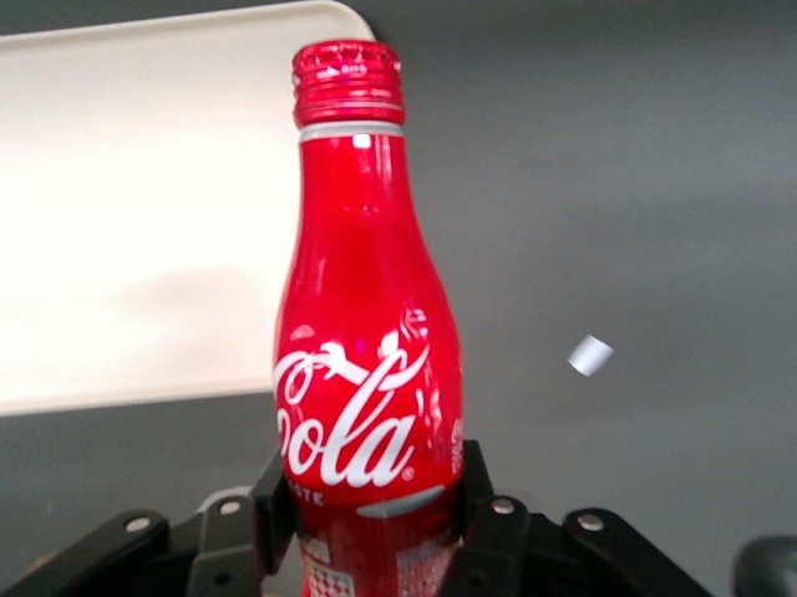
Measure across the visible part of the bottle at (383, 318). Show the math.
Real size ≈ 4.4 cm
Edges: (278, 318), (452, 318)
Apparent size = 452 - 278 = 174 px
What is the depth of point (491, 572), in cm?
7.8
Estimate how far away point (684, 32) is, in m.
0.32
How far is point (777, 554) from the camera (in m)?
0.43
